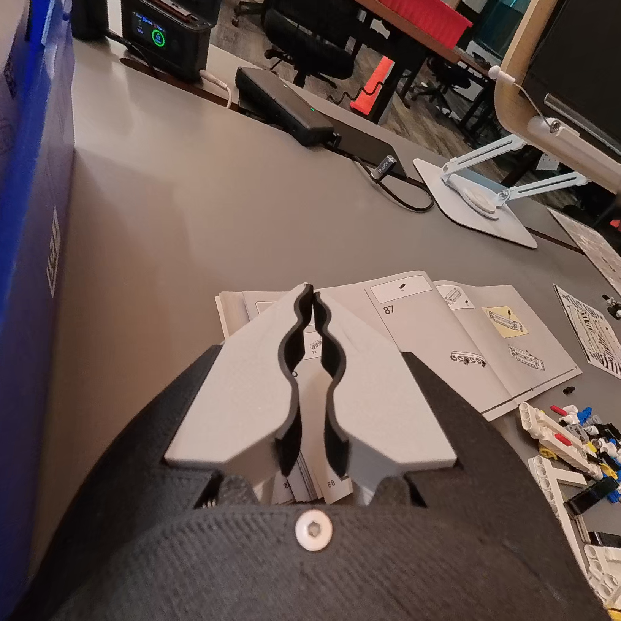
1. What is the depth value of the surface at x=360, y=465, in millimeters? Just the number.
70
2. So is the surface at x=47, y=449 further from the camera than 56mm, would you say?
yes
3. The surface at x=108, y=205 — depth, in millimeters? Just the number.
210
4. The surface at x=168, y=445 — depth, in millimeters? Just the number.
67
5. How far is the surface at x=588, y=517 from where the picture was taken, in millimeters? Just the number.
213
6. depth of the surface at x=403, y=371
I need it in millimeters. Just the number.
87
7. Checking: how far is the surface at x=332, y=311 from my camera right now, in millimeters? Just the number.
115
8. how far is it the surface at x=360, y=465 to the surface at x=588, y=517
I need it in millimeters. Just the number.
268
